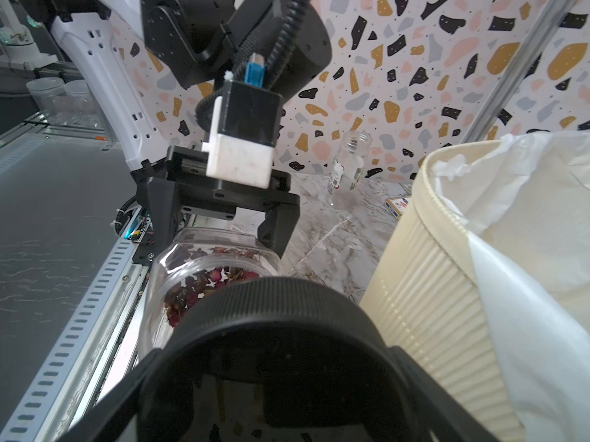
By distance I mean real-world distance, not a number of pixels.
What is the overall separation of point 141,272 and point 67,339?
12.7 cm

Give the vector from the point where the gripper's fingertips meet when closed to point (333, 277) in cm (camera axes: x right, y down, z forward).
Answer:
(7.9, 5.0, 38.6)

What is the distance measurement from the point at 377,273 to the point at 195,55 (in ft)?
0.858

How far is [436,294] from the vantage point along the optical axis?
180mm

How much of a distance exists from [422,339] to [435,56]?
0.665 meters

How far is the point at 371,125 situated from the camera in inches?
28.34

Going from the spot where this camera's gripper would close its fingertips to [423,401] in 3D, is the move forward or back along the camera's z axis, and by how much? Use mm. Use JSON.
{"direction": "back", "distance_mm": 21}

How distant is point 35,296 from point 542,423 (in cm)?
57.1

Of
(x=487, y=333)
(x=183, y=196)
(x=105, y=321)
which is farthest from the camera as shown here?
(x=105, y=321)

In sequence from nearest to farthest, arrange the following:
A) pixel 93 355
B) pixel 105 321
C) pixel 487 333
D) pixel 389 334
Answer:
pixel 487 333 < pixel 389 334 < pixel 93 355 < pixel 105 321

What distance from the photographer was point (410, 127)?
2.400 ft

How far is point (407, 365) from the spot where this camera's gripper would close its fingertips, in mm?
45

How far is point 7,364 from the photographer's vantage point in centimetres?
29.8

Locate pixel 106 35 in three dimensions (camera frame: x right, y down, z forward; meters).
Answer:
(-0.258, -0.236, 0.317)

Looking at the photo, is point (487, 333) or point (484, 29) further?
point (484, 29)

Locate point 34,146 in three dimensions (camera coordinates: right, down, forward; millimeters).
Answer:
(-693, -184, 605)

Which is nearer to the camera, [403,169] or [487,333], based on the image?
[487,333]

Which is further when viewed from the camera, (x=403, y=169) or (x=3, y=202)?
(x=403, y=169)

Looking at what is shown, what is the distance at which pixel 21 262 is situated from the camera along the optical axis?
0.389 m

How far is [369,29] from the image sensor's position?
0.579 m

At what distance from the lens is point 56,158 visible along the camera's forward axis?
0.585 metres

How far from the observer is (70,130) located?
2.228ft

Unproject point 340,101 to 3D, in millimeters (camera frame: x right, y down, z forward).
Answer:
(118, -299, 674)

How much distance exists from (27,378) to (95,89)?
0.367m

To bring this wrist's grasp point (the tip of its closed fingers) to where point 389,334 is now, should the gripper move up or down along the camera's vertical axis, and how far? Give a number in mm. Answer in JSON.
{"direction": "down", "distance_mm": 49}

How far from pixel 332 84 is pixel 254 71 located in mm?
583

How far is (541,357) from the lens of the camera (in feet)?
0.386
